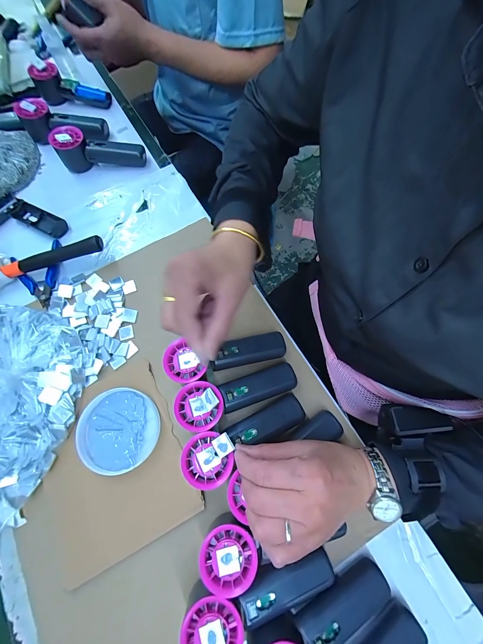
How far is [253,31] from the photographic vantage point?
1.645ft

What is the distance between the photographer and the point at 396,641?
26.3 centimetres

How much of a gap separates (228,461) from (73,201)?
0.52 metres

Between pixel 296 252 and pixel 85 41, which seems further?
pixel 296 252

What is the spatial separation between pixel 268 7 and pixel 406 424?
0.72m

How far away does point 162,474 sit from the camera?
0.33 meters

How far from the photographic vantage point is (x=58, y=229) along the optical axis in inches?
17.92

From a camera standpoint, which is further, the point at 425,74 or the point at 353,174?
the point at 353,174

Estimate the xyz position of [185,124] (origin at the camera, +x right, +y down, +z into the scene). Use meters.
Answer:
(-0.157, -0.549, 0.742)

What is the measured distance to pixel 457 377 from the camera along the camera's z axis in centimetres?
20.3

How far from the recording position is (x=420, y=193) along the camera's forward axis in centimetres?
18.8

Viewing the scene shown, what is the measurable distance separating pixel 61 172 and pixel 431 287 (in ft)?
2.12

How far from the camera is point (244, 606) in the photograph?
26.0 cm

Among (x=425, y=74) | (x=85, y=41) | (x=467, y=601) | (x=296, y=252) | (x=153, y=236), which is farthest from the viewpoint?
(x=296, y=252)

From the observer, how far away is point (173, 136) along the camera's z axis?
0.79 meters

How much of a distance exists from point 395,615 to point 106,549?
0.32m

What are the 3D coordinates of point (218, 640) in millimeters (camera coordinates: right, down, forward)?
(-21, 289, 242)

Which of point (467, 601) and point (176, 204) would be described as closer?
point (467, 601)

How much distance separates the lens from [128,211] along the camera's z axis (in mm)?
490

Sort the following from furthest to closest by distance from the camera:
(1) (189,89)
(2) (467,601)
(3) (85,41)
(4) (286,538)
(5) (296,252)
(5) (296,252)
(1) (189,89)
(3) (85,41)
(2) (467,601)
(4) (286,538)

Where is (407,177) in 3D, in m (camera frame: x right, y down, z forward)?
(0.120, -0.104, 0.192)

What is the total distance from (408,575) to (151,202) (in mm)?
644
